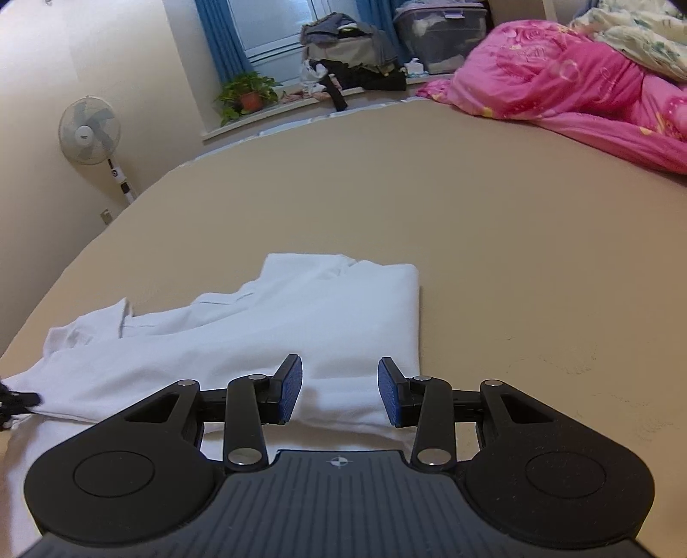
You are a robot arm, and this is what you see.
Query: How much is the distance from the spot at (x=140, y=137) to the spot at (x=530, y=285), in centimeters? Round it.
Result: They're about 217 cm apart.
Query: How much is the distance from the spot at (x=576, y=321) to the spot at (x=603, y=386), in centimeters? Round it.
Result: They're about 6 cm apart.
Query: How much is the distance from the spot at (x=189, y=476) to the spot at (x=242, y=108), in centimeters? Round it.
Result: They're about 230 cm apart.
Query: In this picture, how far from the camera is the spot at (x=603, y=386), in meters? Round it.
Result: Somewhere near 0.16 m.
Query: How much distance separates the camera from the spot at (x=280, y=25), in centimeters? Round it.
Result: Around 180 cm.
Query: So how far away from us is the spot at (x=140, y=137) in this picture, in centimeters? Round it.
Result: It's 157 cm away.
